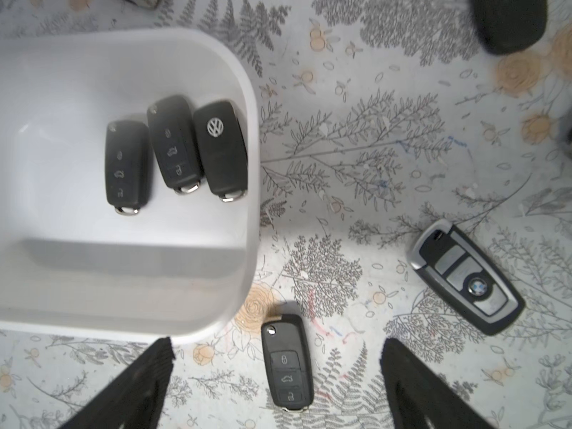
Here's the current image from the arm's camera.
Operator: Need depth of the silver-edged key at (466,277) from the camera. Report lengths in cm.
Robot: 17 centimetres
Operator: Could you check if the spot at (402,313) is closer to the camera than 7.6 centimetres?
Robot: Nope
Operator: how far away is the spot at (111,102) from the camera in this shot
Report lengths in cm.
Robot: 19 centimetres
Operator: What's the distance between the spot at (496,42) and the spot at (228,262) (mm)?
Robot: 238 millimetres
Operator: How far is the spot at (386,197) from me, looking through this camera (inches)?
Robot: 7 inches
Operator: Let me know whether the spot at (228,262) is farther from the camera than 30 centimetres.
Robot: Nope
